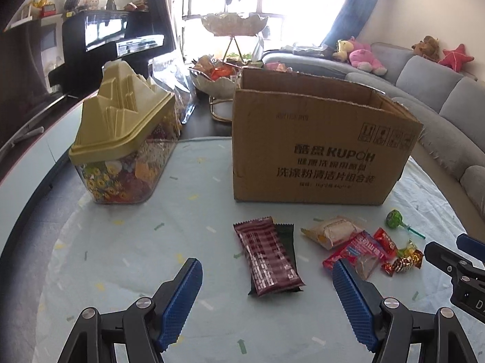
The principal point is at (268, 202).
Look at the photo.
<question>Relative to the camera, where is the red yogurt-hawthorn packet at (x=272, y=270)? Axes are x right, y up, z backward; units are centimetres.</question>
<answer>[0.5, -6.2, -19.7]</answer>
